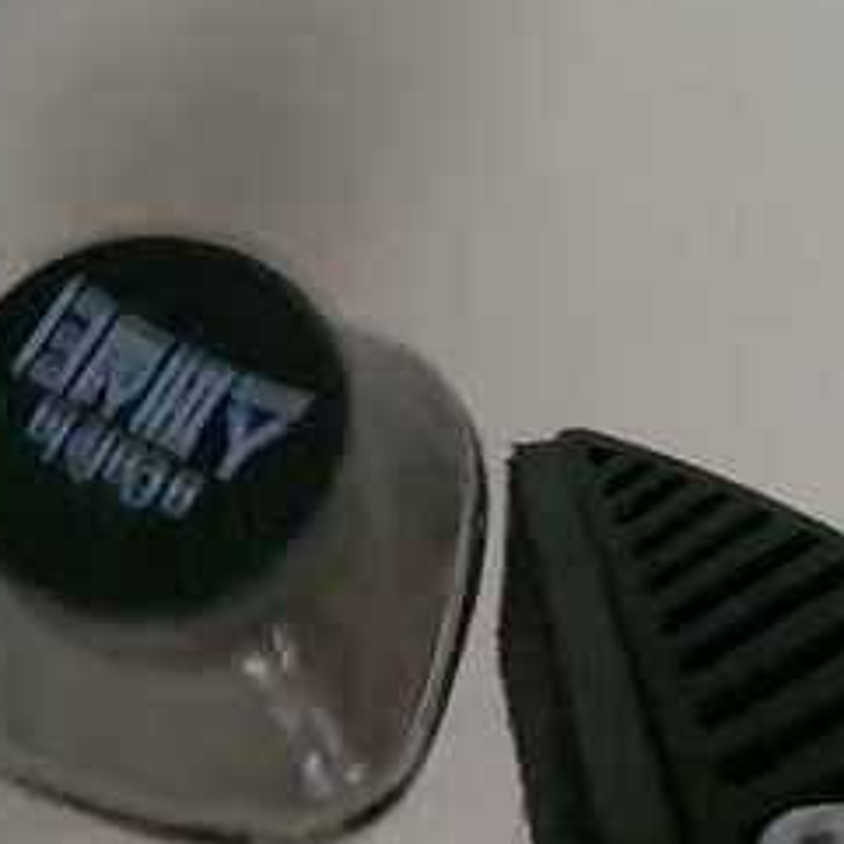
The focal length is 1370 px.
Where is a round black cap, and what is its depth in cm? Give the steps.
Location: (152, 397)
Edges: (147, 239), (147, 618)
Span in the image = 618 - 239 = 379 px
True span ~ 3.6 cm
Distance from the camera = focal length * true span / span in the image = 1370 * 3.6 / 379 = 13.0 cm
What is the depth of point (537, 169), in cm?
31.6
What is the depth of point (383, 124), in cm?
32.2
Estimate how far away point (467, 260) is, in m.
0.308
